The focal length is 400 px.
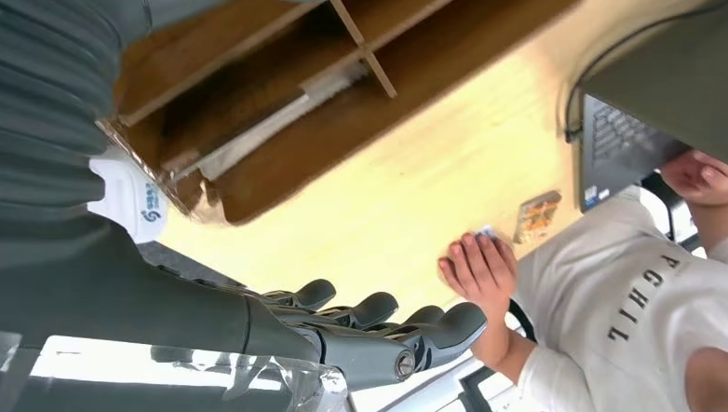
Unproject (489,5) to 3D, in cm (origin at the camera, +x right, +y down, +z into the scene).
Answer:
(6.2, -9.9, 19.6)

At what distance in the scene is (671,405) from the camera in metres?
0.64

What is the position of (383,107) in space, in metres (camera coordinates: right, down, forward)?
(0.009, -0.046, 0.190)

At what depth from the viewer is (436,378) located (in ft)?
10.76

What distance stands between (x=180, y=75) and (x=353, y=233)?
290mm

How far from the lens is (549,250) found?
0.85 metres

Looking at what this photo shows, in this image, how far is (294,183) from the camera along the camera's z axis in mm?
189

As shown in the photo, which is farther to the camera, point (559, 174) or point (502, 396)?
point (502, 396)

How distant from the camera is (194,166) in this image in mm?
184

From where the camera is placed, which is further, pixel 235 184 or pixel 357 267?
pixel 357 267

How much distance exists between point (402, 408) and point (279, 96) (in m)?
3.58

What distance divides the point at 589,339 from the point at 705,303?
20.3 centimetres

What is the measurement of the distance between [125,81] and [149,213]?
138mm

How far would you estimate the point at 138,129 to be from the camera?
0.592ft

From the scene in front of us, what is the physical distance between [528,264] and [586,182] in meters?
0.39

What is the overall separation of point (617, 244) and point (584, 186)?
35.6cm

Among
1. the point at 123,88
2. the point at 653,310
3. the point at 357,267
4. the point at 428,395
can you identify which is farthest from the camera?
the point at 428,395

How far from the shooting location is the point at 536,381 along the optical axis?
2.461 ft

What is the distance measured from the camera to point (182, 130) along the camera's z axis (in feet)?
0.63

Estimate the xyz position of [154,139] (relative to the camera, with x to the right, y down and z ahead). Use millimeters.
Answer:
(-97, -31, 188)

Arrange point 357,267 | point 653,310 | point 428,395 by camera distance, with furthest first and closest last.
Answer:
1. point 428,395
2. point 653,310
3. point 357,267

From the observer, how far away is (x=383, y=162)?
0.39 m
